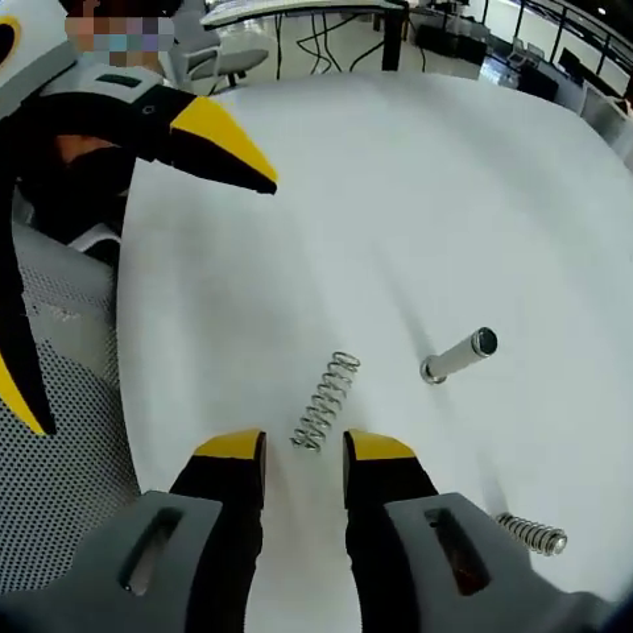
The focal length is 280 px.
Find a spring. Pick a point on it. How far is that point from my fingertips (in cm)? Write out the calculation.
Where the fingertips would meet: at (303, 439), depth: about 12.5 cm
Spring: at (325, 396), depth: about 14.2 cm
Ahead = object depth - fingertip depth = 14.2 - 12.5 = 1.7 cm
Right of the fingertips: about 1.1 cm
Down from the fingertips: about -1.7 cm
Total distance = sqrt(ahead^2 + right^2 + down^2) = sqrt(1.7^2 + 1.1^2 + (-1.7)^2) = 2.6 cm
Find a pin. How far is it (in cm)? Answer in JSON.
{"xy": [458, 355], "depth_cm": 10.4}
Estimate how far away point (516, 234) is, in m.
0.175
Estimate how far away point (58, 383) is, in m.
0.127
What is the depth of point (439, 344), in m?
0.147
